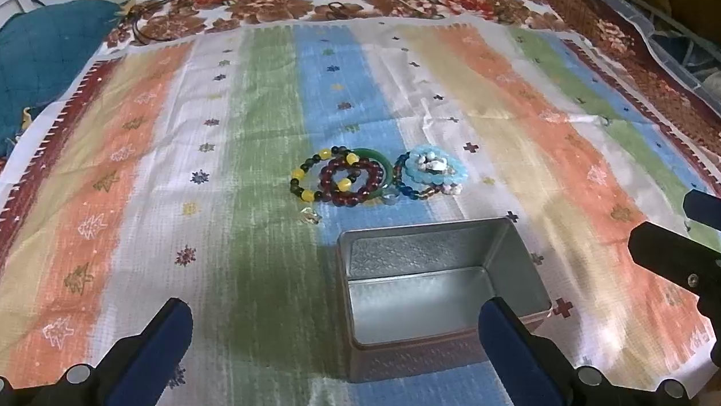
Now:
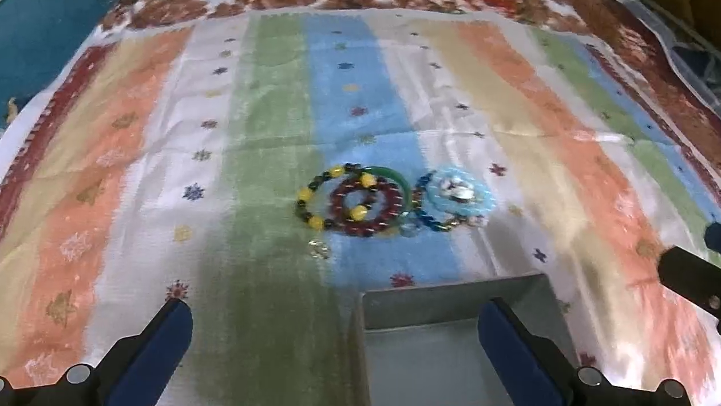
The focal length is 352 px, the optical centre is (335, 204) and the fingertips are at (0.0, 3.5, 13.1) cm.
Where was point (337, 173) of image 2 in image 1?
[326, 155]
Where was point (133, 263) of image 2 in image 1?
[146, 235]
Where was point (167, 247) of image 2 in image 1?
[176, 220]
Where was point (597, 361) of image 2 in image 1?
[574, 306]
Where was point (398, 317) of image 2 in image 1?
[379, 264]
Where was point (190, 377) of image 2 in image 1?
[196, 323]
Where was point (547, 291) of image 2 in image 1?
[518, 243]
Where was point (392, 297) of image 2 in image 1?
[370, 238]
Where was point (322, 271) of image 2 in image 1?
[313, 233]
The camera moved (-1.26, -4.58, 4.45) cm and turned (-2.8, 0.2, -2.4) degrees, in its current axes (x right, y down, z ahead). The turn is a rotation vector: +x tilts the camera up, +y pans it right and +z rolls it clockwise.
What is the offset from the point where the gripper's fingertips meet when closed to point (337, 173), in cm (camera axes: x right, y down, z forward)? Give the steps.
In image 1: (326, 155)
Lens distortion: small
Corrected for the turn = (326, 155) rotated by (2.8, -0.2, 2.4) degrees = (327, 137)
Shift in y = 137 - 173 = -36 px
Pixels from centre = 137 - 204 = -67 px
Depth = (focal length · move down - pixels from centre · move ahead) / shift = (352 · (-4.58) - (-67) · 4.45) / (-36) = (-1612.16 - (-298.15)) / (-36) = -1314.01 / (-36) = 36.5 cm
Right of the camera = (x - centre x) · depth / focal length = (337 - 335) · 36.5 / 352 = 0.2 cm
Down from the camera = (y - centre y) · depth / focal length = (173 - 204) · 36.5 / 352 = -3.2 cm
From the fingertips = (right, down, depth) - fingertips = (0.2, -3.2, 36.5) - (0.0, 3.5, 13.1) = (0.2, -6.7, 23.4) cm
If I closed now, would that point be between the fingertips? no
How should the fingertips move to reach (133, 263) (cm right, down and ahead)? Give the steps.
In image 1: (146, 235)
Lens distortion: too large to triangulate
Estimated depth ≈ 27.9 cm
Right of the camera ≈ -18.4 cm
Down from the camera ≈ 5.3 cm
From the fingertips = (right, down, depth) - fingertips = (-18.4, 5.3, 27.9) - (0.0, 3.5, 13.1) = (-18.4, 1.8, 14.8) cm
If I closed now, would that point be between the fingertips? no
